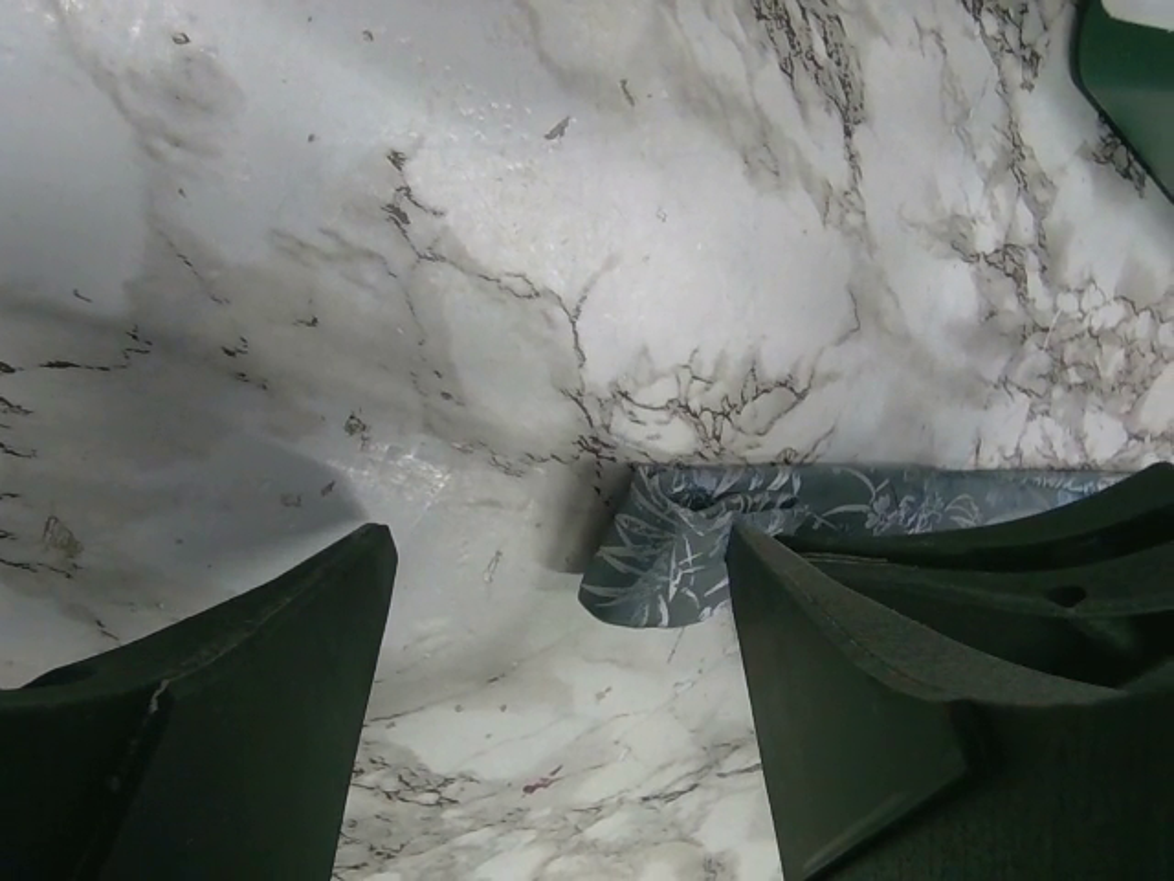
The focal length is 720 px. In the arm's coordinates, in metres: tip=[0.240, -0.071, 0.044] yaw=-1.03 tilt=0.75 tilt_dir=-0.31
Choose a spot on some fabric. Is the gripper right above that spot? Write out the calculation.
Fabric: pixel (653, 573)
Spot straight below the gripper: (486, 483)
Offset right in the picture ≈ 0.037 m
Offset up in the picture ≈ -0.029 m
Picture right, in the arm's axes = (cos(yaw), sin(yaw)) = (cos(-1.03), sin(-1.03)) = (0.515, -0.857)
Picture up, in the arm's axes = (-sin(yaw), cos(yaw)) = (0.857, 0.515)
Move = offset right × picture right + offset up × picture up = 0.037 × (0.515, -0.857) + (-0.029) × (0.857, 0.515) = (-0.006, -0.047) m
Target = tip + move = (0.240, -0.071) + (-0.006, -0.047) = (0.234, -0.118) m
Distance to move = √((-0.006)² + (-0.047)²) = 0.047 m
Lined up (within 0.02 m)? 0.047 ≥ 0.02, so no
